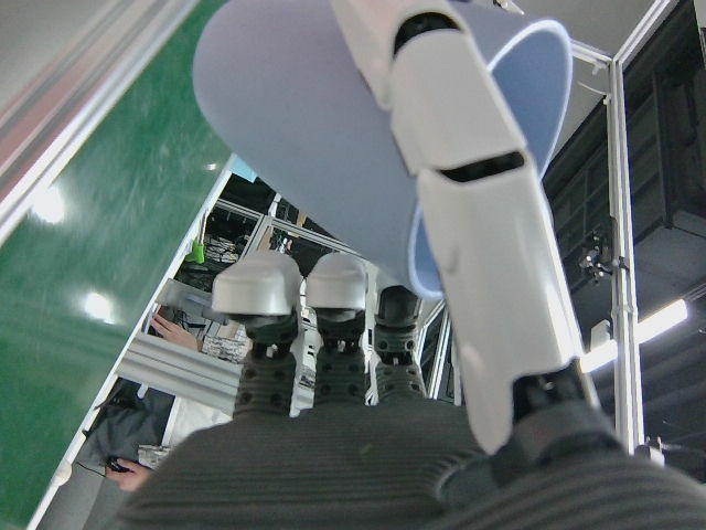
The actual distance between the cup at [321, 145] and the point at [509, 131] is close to 77 mm.
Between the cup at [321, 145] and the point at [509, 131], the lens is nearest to the point at [509, 131].
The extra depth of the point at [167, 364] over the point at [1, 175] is 415 mm.
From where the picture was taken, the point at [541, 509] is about 70 mm away.
